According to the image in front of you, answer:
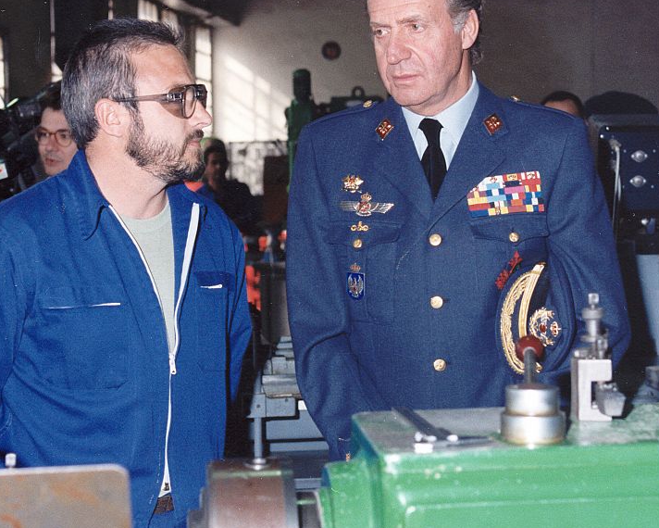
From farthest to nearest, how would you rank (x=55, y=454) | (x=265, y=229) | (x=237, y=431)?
1. (x=265, y=229)
2. (x=237, y=431)
3. (x=55, y=454)

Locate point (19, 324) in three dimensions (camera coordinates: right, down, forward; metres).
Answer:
(-0.49, 0.10, 1.51)

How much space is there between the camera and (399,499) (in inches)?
30.1

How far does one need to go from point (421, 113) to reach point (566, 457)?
0.88 m

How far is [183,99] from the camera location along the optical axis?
168 centimetres

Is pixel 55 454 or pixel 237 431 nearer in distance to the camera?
pixel 55 454

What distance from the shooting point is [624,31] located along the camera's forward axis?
1064 cm

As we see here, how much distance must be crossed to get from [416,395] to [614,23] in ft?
33.2

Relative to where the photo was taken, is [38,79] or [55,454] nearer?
[55,454]

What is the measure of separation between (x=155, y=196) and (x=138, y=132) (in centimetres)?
12

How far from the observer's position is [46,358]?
4.98 feet

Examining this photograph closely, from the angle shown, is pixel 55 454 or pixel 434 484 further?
pixel 55 454

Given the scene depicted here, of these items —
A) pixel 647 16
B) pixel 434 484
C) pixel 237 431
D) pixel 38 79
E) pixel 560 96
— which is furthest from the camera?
pixel 647 16

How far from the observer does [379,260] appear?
149 cm

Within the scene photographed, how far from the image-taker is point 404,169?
151 centimetres

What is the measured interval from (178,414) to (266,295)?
142 cm

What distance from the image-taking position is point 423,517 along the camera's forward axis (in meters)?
0.76

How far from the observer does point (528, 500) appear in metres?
0.77

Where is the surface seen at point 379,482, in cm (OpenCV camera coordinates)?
(4, 18, 78)

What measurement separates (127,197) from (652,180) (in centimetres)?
178

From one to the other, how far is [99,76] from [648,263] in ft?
6.14

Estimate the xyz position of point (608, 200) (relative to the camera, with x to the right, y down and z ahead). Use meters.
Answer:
(0.84, -0.19, 2.81)

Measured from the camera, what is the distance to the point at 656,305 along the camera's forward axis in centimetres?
290
